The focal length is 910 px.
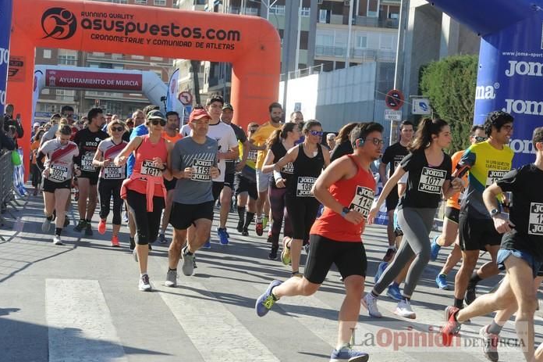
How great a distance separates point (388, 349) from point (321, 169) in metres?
4.23

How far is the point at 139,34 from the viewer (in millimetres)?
23736

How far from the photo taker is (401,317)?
8.42 m

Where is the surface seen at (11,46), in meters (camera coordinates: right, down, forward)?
(-6.49, -3.35, 22.74)

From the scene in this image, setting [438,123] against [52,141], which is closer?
[438,123]

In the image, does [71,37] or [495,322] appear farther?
[71,37]

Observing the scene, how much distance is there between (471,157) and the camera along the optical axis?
8.67 metres

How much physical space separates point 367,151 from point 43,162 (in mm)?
7868

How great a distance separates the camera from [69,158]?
1351 cm

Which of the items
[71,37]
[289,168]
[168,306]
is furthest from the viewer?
[71,37]

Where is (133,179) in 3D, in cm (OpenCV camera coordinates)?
(-146, -2, 966)

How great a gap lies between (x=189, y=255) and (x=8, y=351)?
3656 millimetres

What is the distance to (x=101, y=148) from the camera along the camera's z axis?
1313 centimetres

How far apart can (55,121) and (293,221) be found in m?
12.2

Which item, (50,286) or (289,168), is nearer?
(50,286)

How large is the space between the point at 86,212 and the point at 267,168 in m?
4.25

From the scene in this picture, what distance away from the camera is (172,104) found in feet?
119

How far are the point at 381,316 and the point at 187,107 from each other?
27.8 m

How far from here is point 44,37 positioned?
75.8ft

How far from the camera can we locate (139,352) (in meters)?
6.46

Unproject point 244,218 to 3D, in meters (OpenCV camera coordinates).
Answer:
(-0.49, 0.68, 16.50)

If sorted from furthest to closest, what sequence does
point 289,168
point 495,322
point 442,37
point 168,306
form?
point 442,37 > point 289,168 > point 168,306 > point 495,322

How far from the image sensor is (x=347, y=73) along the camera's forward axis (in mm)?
41252
